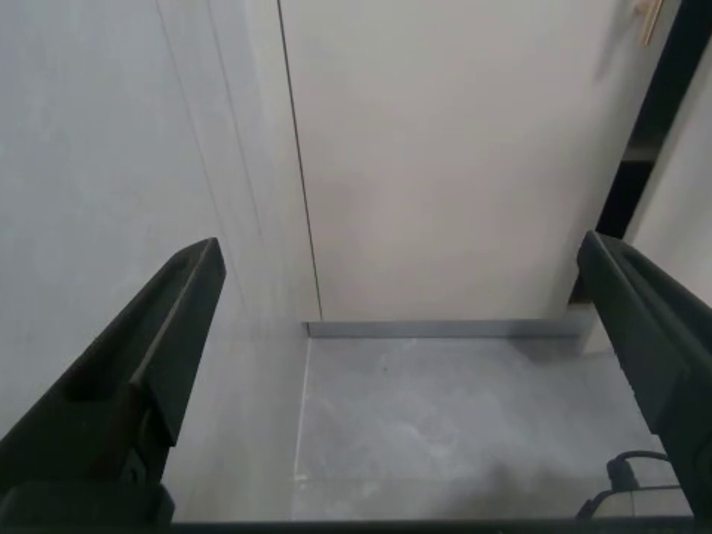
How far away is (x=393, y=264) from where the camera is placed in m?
0.707

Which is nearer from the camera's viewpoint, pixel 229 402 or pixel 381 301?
pixel 229 402

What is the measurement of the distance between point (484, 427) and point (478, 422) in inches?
0.53

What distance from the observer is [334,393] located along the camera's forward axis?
32.22 inches

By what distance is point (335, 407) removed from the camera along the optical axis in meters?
0.799

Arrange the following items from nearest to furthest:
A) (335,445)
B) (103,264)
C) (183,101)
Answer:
1. (103,264)
2. (183,101)
3. (335,445)

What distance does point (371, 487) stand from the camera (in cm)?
70.3

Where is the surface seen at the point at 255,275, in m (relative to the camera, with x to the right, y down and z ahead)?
(-0.099, 0.008, 0.483)

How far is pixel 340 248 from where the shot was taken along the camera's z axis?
26.97 inches

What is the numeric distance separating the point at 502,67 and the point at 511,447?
0.549 meters

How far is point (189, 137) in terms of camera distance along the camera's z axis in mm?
312

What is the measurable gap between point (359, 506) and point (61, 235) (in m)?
0.619

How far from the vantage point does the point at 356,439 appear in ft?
2.485

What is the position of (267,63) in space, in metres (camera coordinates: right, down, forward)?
(-0.091, -0.212, 0.505)

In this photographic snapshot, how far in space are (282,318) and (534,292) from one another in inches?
15.43

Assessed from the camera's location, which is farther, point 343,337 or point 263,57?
point 343,337

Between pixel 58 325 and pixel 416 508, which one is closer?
pixel 58 325

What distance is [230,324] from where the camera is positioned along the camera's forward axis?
40.1 centimetres

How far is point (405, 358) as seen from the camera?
2.848 ft

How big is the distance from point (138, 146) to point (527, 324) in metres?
0.782

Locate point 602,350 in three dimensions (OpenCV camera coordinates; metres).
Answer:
(0.448, 0.152, 0.860)

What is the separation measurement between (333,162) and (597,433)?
1.923 ft

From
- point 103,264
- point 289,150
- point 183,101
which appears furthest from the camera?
point 289,150
